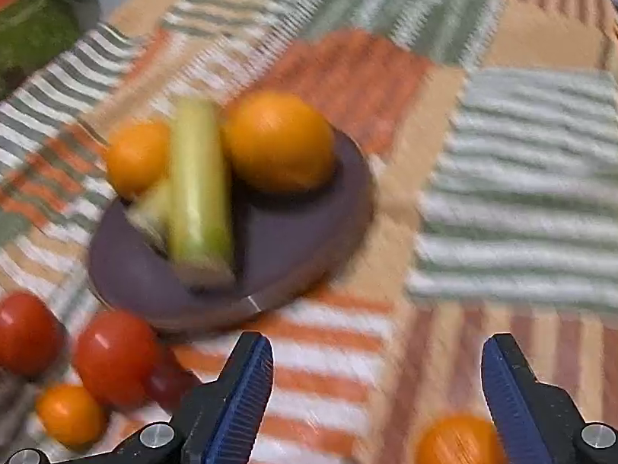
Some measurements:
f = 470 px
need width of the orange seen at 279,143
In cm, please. 6.4 cm.
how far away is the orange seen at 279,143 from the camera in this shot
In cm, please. 25.7 cm.
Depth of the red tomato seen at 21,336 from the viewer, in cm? 20.0 cm.
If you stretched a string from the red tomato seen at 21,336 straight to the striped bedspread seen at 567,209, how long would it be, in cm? 32.3 cm.
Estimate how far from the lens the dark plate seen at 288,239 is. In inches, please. 10.6 in.
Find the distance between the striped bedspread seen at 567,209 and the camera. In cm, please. 26.4 cm.
